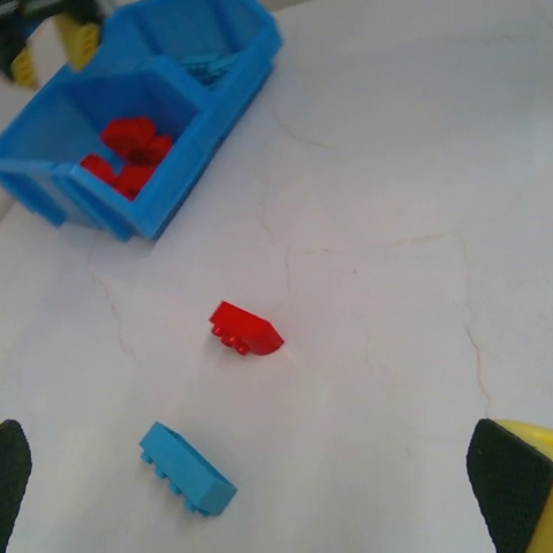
gripper-frame offset to the light blue lego near (206, 490) (cm; use signs: + is right and down and forward): (-2.2, 15.7, 11.5)
the red lego near (240, 328) distance from fingertips (cm): 22.9
